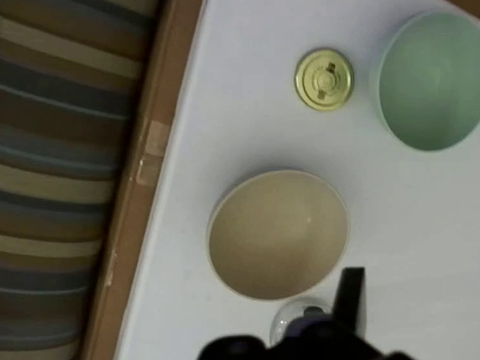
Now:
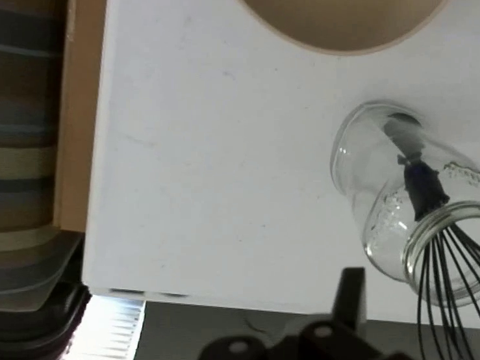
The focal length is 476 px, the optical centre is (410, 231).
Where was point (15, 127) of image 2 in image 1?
[57, 335]
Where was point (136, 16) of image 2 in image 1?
[156, 277]
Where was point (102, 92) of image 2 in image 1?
[131, 318]
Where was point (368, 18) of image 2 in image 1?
[293, 268]
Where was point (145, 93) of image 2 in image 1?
[156, 315]
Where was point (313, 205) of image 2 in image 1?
hidden
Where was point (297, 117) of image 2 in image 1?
[248, 313]
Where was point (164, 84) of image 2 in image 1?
[169, 308]
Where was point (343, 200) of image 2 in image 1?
hidden
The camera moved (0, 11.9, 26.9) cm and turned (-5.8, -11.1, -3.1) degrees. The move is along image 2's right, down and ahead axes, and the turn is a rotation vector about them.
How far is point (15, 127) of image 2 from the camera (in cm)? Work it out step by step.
Match in image 1: (57, 335)
Lens distortion: small
With the camera's turn undone = (57, 335) rotated by (5.8, 11.1, 3.1) degrees = (184, 262)
Shift in x = 184 - 15 = 169 px
Pixels from centre = 184 - 410 = -226 px
Depth = (focal length * move right - pixels from centre * move ahead) / shift = (476 * 0 - (-226) * 26.9) / 169 = (0 - (-6079.4)) / 169 = 6079.4 / 169 = 36.0 cm
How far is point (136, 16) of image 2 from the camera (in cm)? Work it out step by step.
Match in image 1: (156, 277)
Lens distortion: small
With the camera's turn undone = (156, 277) rotated by (5.8, 11.1, 3.1) degrees = (265, 217)
Shift in y = 217 - 16 = 201 px
Pixels from centre = 217 - 231 = -14 px
Depth = (focal length * move down - pixels from centre * move ahead) / shift = (476 * 11.9 - (-14) * 26.9) / 201 = (5664.4 - (-376.6)) / 201 = 6041 / 201 = 30.1 cm
